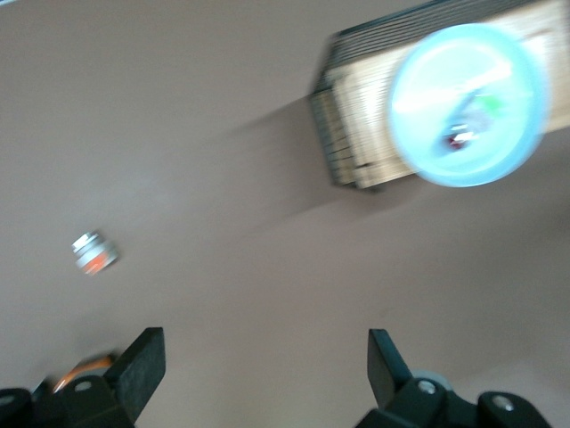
(1) The point at column 313, row 152 nearer to the lens than the point at column 405, row 382?
Solution: No.
(2) Range to the point at column 470, row 257?
Solution: 24.0 in.
(3) Estimate how far the point at column 60, row 184 lies from the point at column 405, row 382 in the physical scene.
Solution: 25.2 in.
(4) how far past the point at column 503, row 57 is the point at column 60, row 184, depth-wise
Solution: 6.8 in.
(5) Work out how far the point at column 413, row 200 is from the camera's viewpoint.
Solution: 23.3 in.
(6) Tell me if the point at column 94, row 81 is nearer to the camera than 9 in.
Solution: No.
